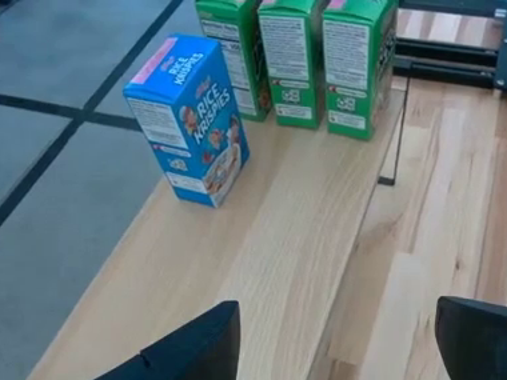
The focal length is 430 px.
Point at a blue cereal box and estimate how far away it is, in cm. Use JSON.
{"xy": [178, 94], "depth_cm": 29.4}
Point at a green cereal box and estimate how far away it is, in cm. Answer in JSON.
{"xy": [246, 60], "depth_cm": 38.5}
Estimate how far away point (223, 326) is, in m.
0.090
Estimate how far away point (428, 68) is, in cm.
67.4
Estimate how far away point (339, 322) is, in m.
0.476
